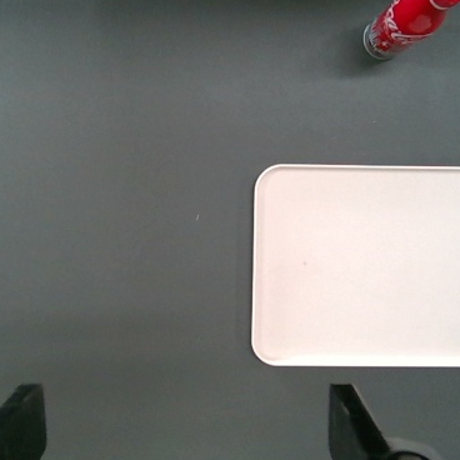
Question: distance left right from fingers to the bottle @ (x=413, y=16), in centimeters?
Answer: 20 cm right, more or less.

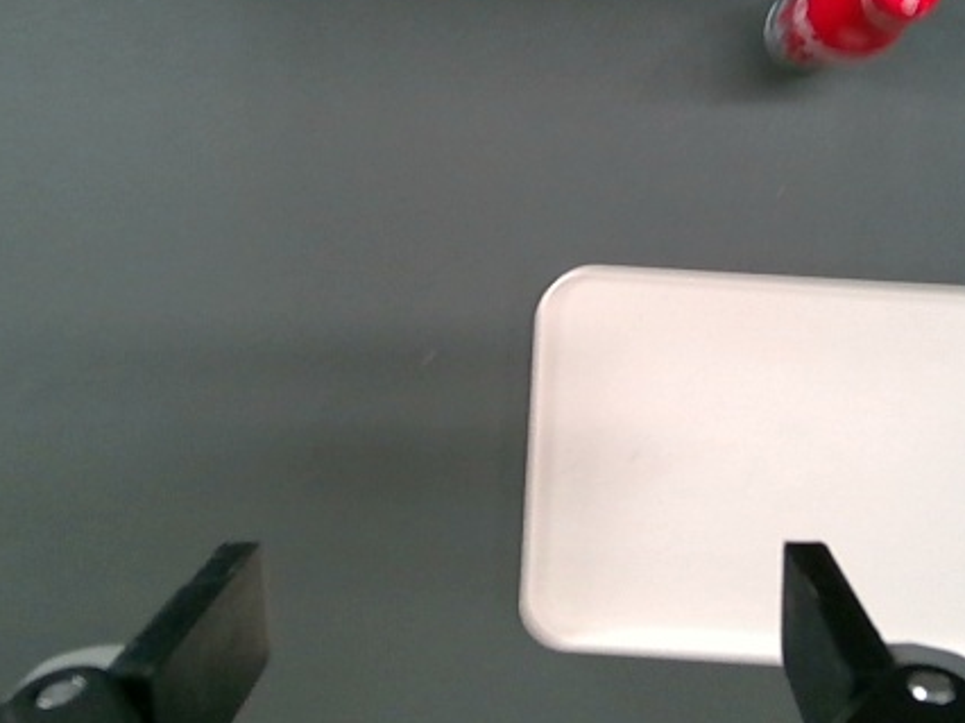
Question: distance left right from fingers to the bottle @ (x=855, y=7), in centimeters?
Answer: 14 cm right, more or less.

